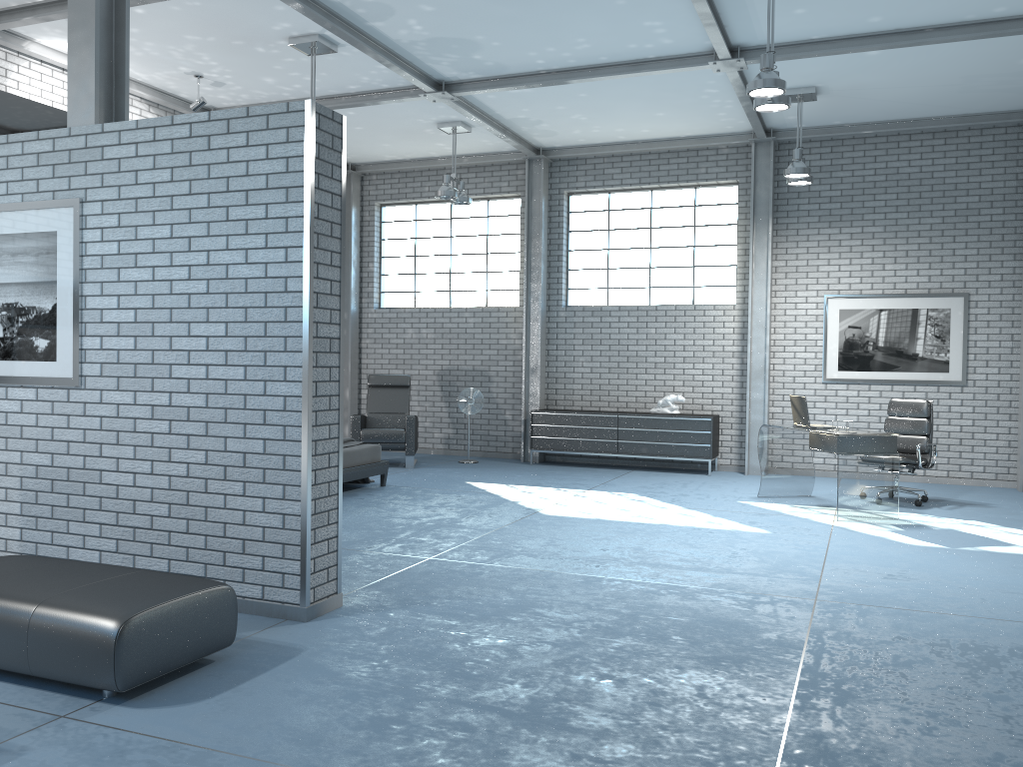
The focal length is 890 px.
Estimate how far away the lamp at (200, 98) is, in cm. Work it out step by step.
Endpoints: (201, 74), (196, 112)
Physical span ≈ 36.9 cm
Apparent span = sqrt((201 - 196)^2 + (112 - 74)^2) = 38 px
Distance from the camera = focal length * physical span / apparent span = 890 * 36.9 / 38 = 864.2 cm
